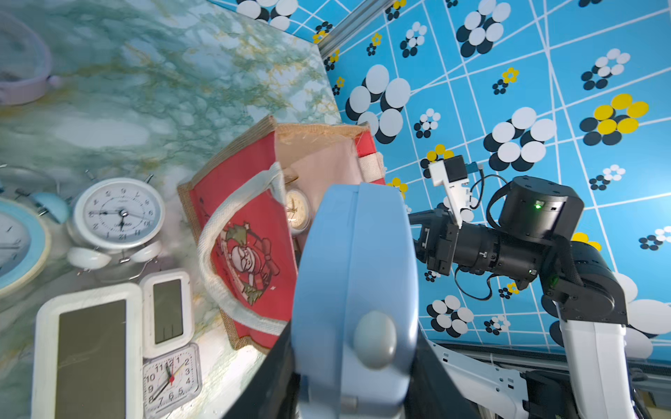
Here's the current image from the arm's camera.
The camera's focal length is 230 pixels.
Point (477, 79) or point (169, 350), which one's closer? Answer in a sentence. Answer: I'd say point (169, 350).
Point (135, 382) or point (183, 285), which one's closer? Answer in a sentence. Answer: I'd say point (135, 382).
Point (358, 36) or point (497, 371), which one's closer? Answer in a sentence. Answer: I'd say point (497, 371).
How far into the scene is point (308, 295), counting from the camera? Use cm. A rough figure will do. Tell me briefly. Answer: Roughly 7 centimeters from the viewpoint.
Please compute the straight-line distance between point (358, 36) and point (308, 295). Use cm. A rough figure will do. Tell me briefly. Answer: Best guess: 83 centimeters.
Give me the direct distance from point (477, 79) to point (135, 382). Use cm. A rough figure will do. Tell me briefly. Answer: Approximately 80 centimeters.
